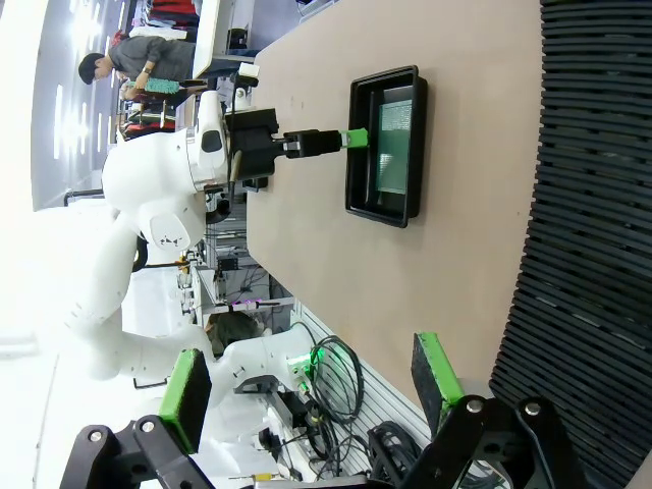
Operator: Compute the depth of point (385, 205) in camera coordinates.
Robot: ~491 millimeters
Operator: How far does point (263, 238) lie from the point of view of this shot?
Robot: ~963 millimeters
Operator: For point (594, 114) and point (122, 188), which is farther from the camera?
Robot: Point (122, 188)
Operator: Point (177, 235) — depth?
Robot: ~435 millimeters
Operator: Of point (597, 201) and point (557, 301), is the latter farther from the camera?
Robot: Yes
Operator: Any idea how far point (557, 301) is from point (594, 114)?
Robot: ~151 millimeters
